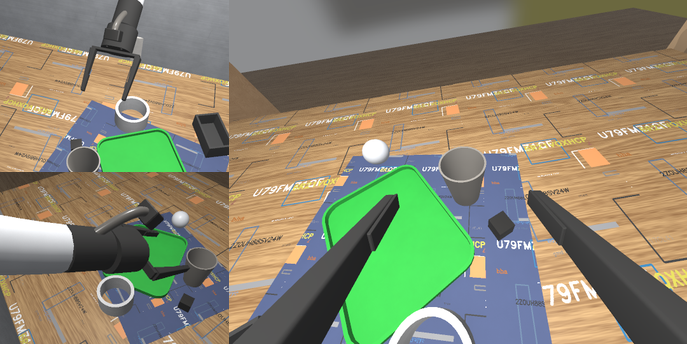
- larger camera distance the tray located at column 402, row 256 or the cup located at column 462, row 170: cup
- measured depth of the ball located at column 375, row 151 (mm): 370
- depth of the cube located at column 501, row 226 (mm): 258
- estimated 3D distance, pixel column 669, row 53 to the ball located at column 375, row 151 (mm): 1042
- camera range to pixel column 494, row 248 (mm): 266
